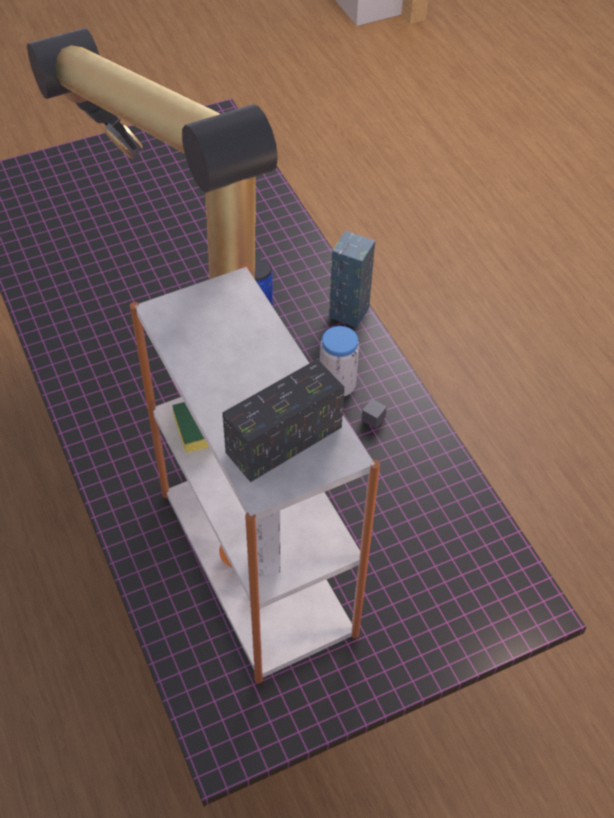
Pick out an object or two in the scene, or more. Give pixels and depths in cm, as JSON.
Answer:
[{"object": "cube", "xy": [373, 413], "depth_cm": 220.8}, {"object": "can", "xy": [122, 142], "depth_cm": 222.1}]

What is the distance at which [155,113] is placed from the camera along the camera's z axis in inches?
67.31

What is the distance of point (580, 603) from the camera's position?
2702 mm

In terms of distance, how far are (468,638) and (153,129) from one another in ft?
3.45

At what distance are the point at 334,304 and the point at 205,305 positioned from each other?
2.390ft

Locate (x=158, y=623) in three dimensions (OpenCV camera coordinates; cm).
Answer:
(-27.2, 39.4, 195.5)

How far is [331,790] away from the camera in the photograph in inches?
94.86

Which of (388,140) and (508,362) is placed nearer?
(508,362)

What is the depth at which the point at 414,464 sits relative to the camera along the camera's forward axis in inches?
85.72

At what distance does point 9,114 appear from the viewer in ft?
12.62

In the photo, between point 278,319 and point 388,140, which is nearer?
point 278,319

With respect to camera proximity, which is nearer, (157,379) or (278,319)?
(278,319)

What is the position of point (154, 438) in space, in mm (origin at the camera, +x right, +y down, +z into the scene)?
(-280, 54, 1957)

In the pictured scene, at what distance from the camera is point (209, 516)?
1.76 meters

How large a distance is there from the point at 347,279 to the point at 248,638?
81.1 centimetres

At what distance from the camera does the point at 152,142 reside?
109.37 inches

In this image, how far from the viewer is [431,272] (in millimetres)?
3399

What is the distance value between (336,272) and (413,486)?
0.50 m
